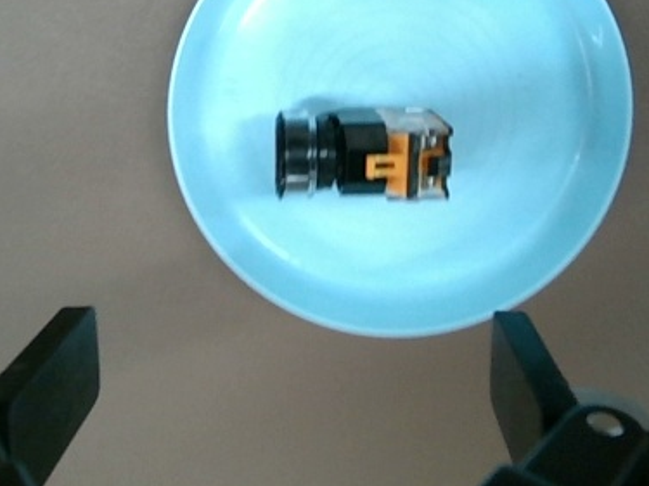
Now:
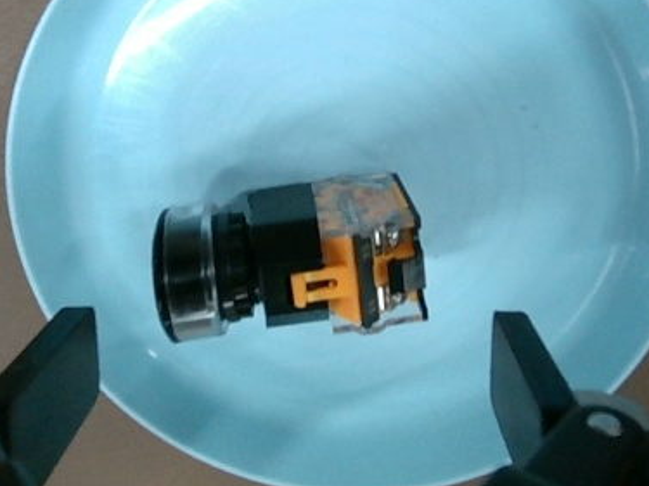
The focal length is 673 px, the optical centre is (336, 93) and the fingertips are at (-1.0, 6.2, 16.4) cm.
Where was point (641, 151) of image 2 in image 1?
[593, 110]
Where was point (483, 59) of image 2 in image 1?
[497, 40]
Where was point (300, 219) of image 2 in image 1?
[374, 122]
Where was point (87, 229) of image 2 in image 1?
[210, 126]
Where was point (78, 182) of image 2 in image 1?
[210, 93]
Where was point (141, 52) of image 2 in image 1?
[267, 8]
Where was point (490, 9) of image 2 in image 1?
[506, 7]
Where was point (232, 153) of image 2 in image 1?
[320, 84]
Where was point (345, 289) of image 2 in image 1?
[399, 170]
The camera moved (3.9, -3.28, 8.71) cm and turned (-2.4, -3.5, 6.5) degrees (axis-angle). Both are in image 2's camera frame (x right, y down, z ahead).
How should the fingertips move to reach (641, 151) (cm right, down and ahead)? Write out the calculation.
Match in image 1: (593, 110)
Lens distortion: small
With the camera's turn undone = (593, 110) rotated by (2.4, 3.5, -6.5) degrees = (640, 50)
Shift in y = 50 − 151 = -101 px
Pixels from centre = 50 − 93 = -43 px
Depth = (focal length × move down − pixels from centre × move ahead) ÷ shift = (673 × (-3.28) − (-43) × 8.71) ÷ (-101) = (-2207.44 − (-374.53)) ÷ (-101) = -1832.91 ÷ (-101) = 18.1 cm
Right of the camera = (x − centre x) × depth ÷ focal length = (641 − 336) × 18.1 ÷ 673 = 8.2 cm
Down from the camera = (y − centre y) × depth ÷ focal length = (151 − 93) × 18.1 ÷ 673 = 1.6 cm
From the fingertips = (right, down, depth) − fingertips = (8.2, 1.6, 18.1) − (-1.0, 6.2, 16.4) = (9.2, -4.6, 1.7) cm
Between the fingers? no
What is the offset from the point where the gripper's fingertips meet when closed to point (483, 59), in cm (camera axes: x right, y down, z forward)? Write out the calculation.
Match in image 1: (497, 40)
Lens distortion: small
With the camera's turn undone = (497, 40) rotated by (2.4, 3.5, -6.5) degrees = (533, -10)
Shift in y = -10 − 59 = -69 px
Pixels from centre = -10 − 93 = -103 px
Depth = (focal length × move down − pixels from centre × move ahead) ÷ shift = (673 × (-3.28) − (-103) × 8.71) ÷ (-69) = (-2207.44 − (-897.13)) ÷ (-69) = -1310.31 ÷ (-69) = 19.0 cm
Right of the camera = (x − centre x) × depth ÷ focal length = (483 − 336) × 19.0 ÷ 673 = 4.2 cm
Down from the camera = (y − centre y) × depth ÷ focal length = (59 − 93) × 19.0 ÷ 673 = -1.0 cm
From the fingertips = (right, down, depth) − fingertips = (4.2, -1.0, 19.0) − (-1.0, 6.2, 16.4) = (5.2, -7.2, 2.6) cm
Between the fingers? no
